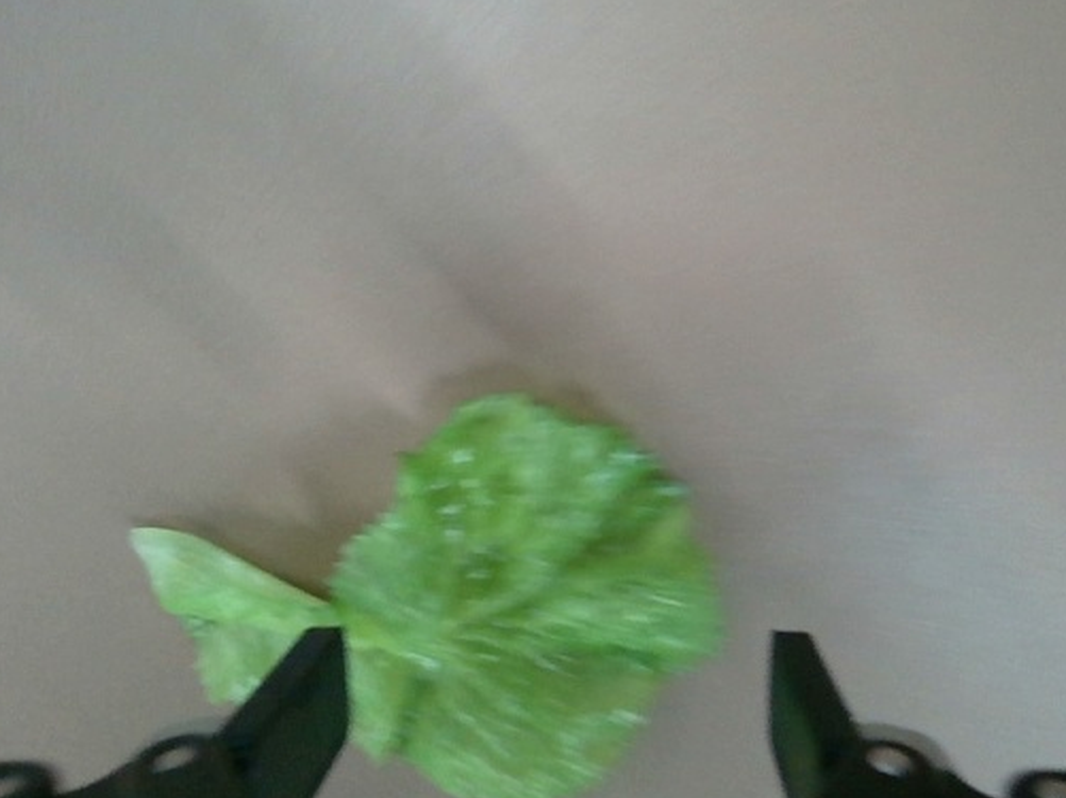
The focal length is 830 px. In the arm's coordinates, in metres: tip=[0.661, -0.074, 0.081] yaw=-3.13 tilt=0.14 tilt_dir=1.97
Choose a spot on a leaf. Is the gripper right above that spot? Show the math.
Leaf: at (498, 601)
Going straight down, the gripper lands at: (559, 536)
Gap right in the picture ~ -0.018 m
Gap up in the picture ~ -0.021 m
Picture right, in the arm's axes = (cos(yaw), sin(yaw)) = (cos(-3.13), sin(-3.13)) = (-1.000, -0.012)
Picture up, in the arm's axes = (-sin(yaw), cos(yaw)) = (0.012, -1.000)
Move = gap right * picture right + gap up * picture up = -0.018 * (-1.000, -0.012) + (-0.021) * (0.012, -1.000) = (0.018, 0.021) m
New position = tip + move = (0.661, -0.074) + (0.018, 0.021) = (0.679, -0.053) m
Distance to move = sqrt(0.018**2 + 0.021**2) = 0.028 m
Lined up (within 0.02 m)? 0.028 >= 0.02, so no
